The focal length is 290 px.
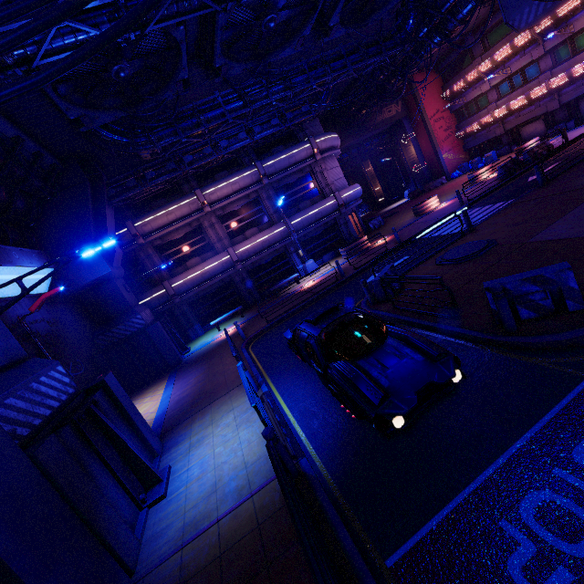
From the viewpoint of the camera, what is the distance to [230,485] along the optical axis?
234 inches

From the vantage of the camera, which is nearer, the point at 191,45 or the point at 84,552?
the point at 84,552

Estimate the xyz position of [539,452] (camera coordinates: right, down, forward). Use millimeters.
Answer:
(3366, 2176, 3967)

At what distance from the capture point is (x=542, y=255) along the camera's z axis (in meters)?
8.37

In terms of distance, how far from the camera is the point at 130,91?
1175 centimetres

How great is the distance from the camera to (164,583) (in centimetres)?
466

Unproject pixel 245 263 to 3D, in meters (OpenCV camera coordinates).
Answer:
(-3.52, -2.19, 22.30)

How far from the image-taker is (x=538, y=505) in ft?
11.3

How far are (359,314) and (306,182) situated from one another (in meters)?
19.7

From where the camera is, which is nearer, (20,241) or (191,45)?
(191,45)

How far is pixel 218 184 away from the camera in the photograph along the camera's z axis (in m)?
21.1

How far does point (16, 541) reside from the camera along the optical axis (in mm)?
3654

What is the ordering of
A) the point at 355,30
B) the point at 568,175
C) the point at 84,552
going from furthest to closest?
the point at 355,30 > the point at 568,175 > the point at 84,552

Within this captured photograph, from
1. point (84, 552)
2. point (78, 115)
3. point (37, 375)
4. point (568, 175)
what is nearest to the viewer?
point (84, 552)

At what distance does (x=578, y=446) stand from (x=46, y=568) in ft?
23.3

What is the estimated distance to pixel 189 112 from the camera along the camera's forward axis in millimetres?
14289

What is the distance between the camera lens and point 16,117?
11.5 metres

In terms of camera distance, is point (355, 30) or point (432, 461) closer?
point (432, 461)

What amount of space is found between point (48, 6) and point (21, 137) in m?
8.92

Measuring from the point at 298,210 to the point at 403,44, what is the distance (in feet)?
39.4

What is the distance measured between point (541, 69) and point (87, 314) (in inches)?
1664

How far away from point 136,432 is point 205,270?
14.3 metres

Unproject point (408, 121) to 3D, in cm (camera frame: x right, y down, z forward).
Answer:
(1421, -2078, 3566)
